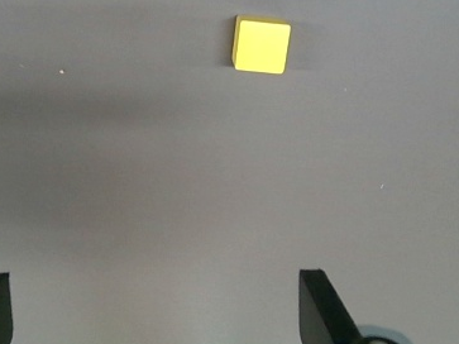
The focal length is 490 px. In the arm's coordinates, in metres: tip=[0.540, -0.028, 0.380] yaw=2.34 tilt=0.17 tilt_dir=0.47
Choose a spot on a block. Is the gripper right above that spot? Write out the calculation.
Block: pixel (261, 44)
Where the gripper would land: (192, 57)
Error right in the picture ≈ 0.070 m
Error up in the picture ≈ 0.020 m
Picture right, in the arm's axes = (cos(yaw), sin(yaw)) = (cos(2.34), sin(2.34)) = (-0.696, 0.718)
Picture up, in the arm's axes = (-sin(yaw), cos(yaw)) = (-0.718, -0.696)
Move = error right × picture right + error up × picture up = 0.070 × (-0.696, 0.718) + 0.020 × (-0.718, -0.696) = (-0.063, 0.036) m
Target = tip + move = (0.540, -0.028) + (-0.063, 0.036) = (0.477, 0.008) m
Length of the move = √((-0.063)² + 0.036²) = 0.073 m
Lined up (within 0.02 m)? 0.073 ≥ 0.02, so no
